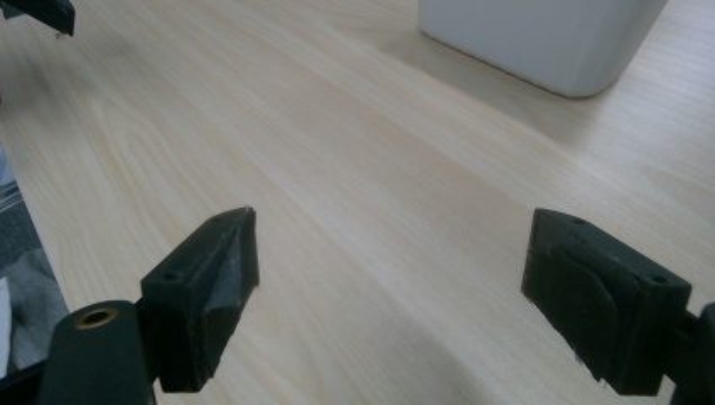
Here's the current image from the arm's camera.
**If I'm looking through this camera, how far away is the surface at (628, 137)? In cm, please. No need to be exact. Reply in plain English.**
The surface at (628, 137) lies at roughly 21 cm from the camera.

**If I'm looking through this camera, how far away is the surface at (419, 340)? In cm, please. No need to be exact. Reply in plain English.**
The surface at (419, 340) lies at roughly 15 cm from the camera.

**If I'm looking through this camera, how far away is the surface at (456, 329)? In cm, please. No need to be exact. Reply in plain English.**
The surface at (456, 329) lies at roughly 15 cm from the camera.

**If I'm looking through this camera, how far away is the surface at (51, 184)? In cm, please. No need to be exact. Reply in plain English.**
The surface at (51, 184) lies at roughly 21 cm from the camera.

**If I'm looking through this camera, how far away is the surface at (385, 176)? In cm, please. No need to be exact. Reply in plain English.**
The surface at (385, 176) lies at roughly 20 cm from the camera.

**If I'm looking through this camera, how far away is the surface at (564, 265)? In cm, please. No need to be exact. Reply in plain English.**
The surface at (564, 265) lies at roughly 8 cm from the camera.

